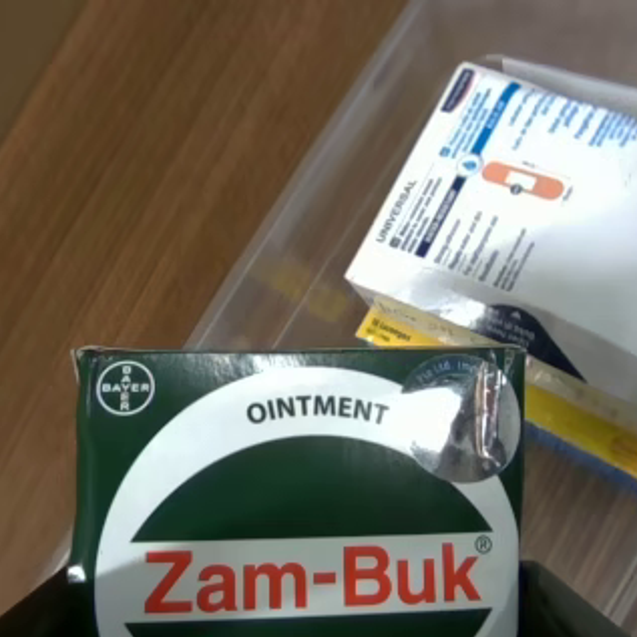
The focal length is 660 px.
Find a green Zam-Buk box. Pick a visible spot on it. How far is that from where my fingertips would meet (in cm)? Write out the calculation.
Where the fingertips would meet: at (305, 594), depth: about 9.5 cm
Green Zam-Buk box: at (294, 563), depth: about 8.2 cm
Ahead = object depth - fingertip depth = 8.2 - 9.5 = -1.3 cm
Right of the fingertips: about -0.1 cm
Down from the fingertips: about -0.8 cm
Distance = sqrt(ahead^2 + right^2 + down^2) = sqrt((-1.3)^2 + (-0.1)^2 + (-0.8)^2) = 1.5 cm
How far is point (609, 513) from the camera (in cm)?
22.4
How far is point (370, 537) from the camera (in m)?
0.084
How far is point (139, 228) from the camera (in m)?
0.345
